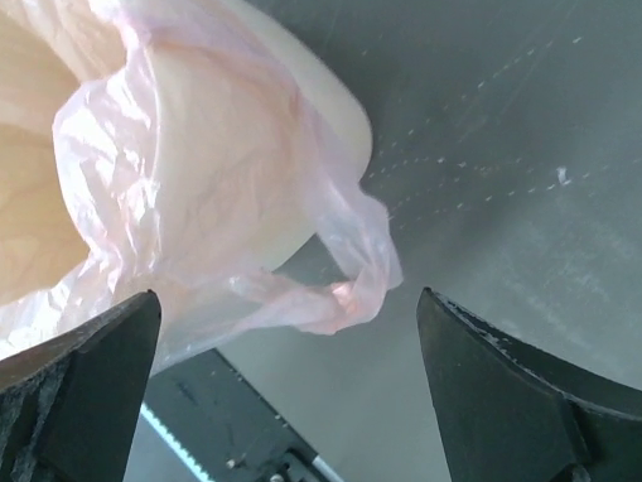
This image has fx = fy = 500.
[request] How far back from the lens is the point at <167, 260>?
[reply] 16.0 cm
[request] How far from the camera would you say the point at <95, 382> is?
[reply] 10.0 cm
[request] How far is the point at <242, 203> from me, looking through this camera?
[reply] 18.6 cm
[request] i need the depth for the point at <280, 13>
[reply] 40.1 cm
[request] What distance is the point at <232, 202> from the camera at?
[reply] 18.1 cm
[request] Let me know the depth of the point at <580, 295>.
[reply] 34.7 cm
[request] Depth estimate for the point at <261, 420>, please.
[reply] 46.8 cm
